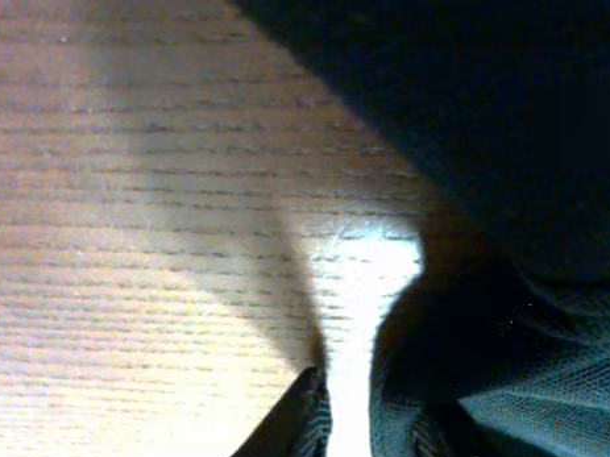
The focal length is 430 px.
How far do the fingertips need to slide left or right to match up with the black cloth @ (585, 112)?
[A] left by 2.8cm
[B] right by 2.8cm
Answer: [B]
